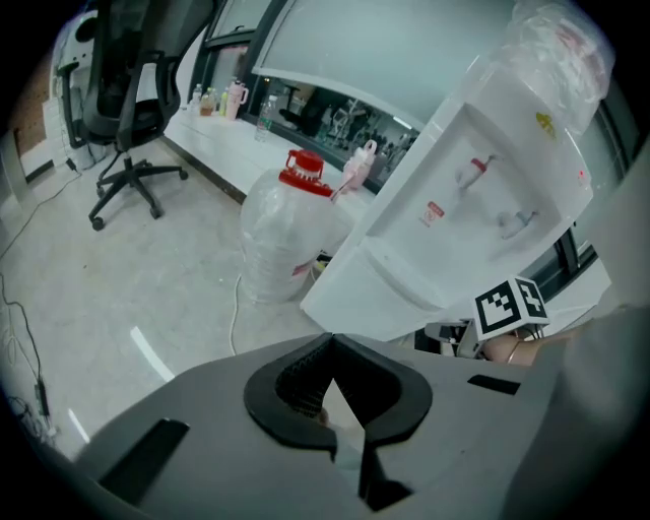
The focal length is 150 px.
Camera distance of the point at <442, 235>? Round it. 25 centimetres, roughly.
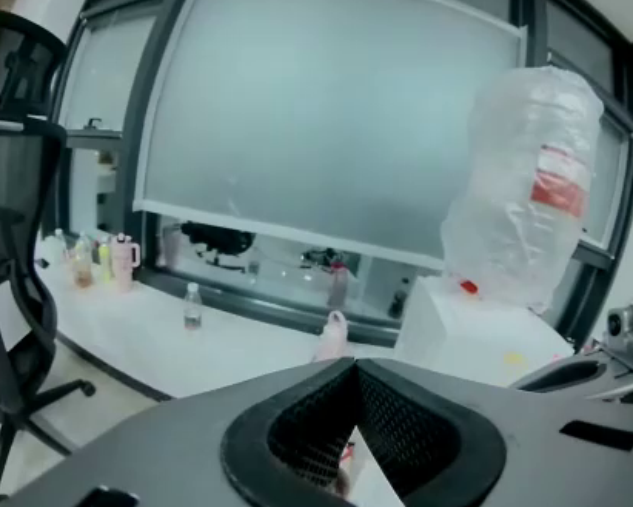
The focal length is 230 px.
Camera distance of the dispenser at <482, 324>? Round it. 33 centimetres, roughly.
